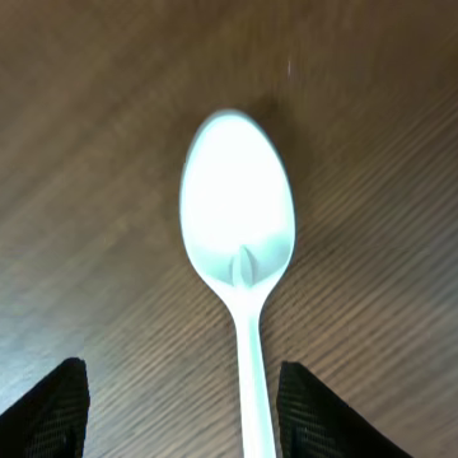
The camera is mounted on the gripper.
Quick check: fingertips to the white spoon, along the approach axis, how far? Use millimeters. 58 millimeters
to point at the white spoon how must the gripper move in left right and up down
Use millimeters. right: 19 millimeters / up: 15 millimeters
